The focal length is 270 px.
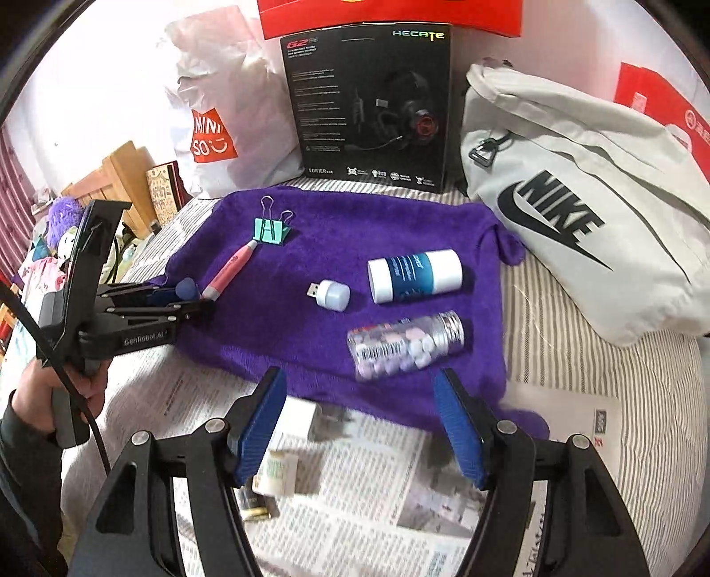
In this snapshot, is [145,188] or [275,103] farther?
[145,188]

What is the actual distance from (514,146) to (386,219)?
171 millimetres

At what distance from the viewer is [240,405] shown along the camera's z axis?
85mm

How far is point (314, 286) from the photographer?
9.27 inches

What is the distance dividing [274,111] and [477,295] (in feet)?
1.133

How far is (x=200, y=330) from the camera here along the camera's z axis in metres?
0.232

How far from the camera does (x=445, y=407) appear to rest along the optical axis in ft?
0.329

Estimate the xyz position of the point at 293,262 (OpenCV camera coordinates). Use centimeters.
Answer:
(-7.0, -4.2, 27.5)

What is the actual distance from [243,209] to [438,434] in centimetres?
33.5

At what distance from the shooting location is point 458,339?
18.0cm

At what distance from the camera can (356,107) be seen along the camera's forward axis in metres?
0.277

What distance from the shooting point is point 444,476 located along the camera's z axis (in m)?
0.151

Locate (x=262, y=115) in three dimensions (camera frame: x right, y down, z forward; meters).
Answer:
(-0.132, -0.250, 0.285)

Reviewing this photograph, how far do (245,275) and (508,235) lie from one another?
0.948ft

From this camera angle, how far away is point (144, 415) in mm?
183

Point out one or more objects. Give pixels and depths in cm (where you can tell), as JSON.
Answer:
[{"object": "white USB plug", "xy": [330, 294], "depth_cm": 22.0}, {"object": "small white jar", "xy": [278, 472], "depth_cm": 13.9}, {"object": "purple towel", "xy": [381, 230], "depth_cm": 29.0}, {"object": "teal binder clip", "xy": [271, 230], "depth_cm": 29.0}, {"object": "white charger", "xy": [295, 417], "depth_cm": 16.2}, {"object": "clear pill bottle", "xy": [405, 344]}]

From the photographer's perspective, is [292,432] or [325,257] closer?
[292,432]

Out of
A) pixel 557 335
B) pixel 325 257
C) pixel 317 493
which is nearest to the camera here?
pixel 317 493
